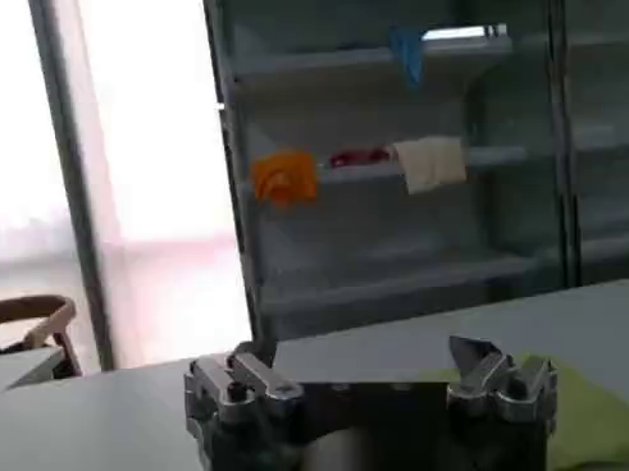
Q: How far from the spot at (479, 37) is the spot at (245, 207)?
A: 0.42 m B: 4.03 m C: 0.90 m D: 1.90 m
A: C
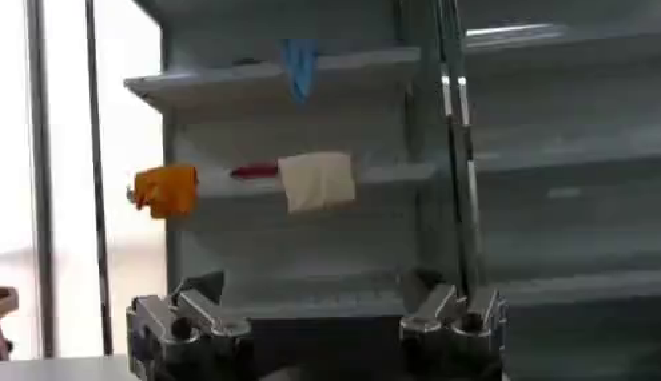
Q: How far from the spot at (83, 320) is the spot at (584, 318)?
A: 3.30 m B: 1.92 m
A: B
